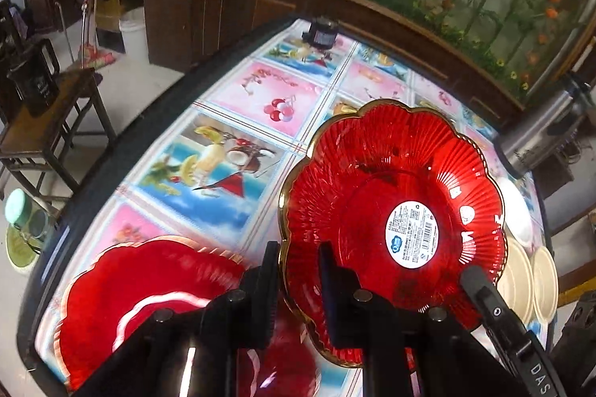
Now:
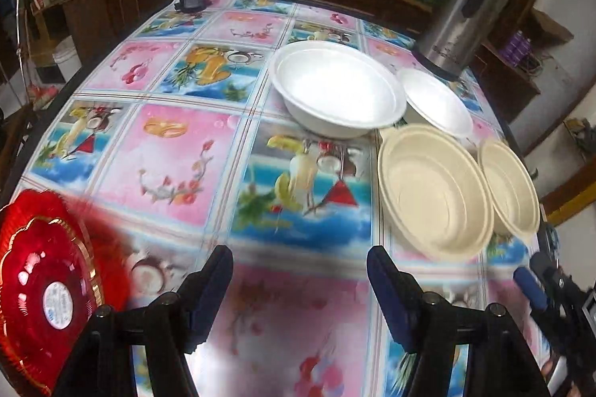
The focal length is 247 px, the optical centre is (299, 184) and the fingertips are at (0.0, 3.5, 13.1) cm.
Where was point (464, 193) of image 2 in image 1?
[516, 284]
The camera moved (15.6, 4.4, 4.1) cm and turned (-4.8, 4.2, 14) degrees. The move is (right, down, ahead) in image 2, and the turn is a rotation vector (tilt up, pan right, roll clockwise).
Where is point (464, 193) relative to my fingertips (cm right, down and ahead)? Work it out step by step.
In image 1: (516, 284)
Lens distortion: too large to triangulate
Estimated depth: about 23.3 cm
Right of the camera: about 18.6 cm
Down from the camera: about 0.9 cm
From the fingertips = (right, down, depth) - fingertips = (18.6, 0.9, 23.3) - (0.0, 3.5, 13.1) = (18.6, -2.6, 10.2) cm
Is that point where the fingertips would close? no
